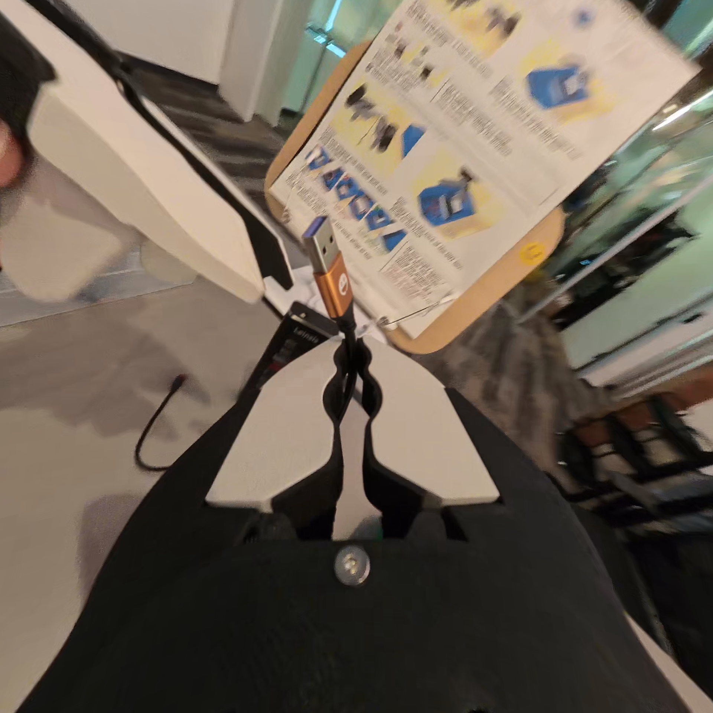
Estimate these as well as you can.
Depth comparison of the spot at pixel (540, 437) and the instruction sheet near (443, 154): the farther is the spot at pixel (540, 437).
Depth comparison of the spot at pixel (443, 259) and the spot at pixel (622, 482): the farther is the spot at pixel (622, 482).
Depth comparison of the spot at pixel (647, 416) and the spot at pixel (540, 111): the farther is the spot at pixel (647, 416).
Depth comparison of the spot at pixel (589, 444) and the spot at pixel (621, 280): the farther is the spot at pixel (621, 280).
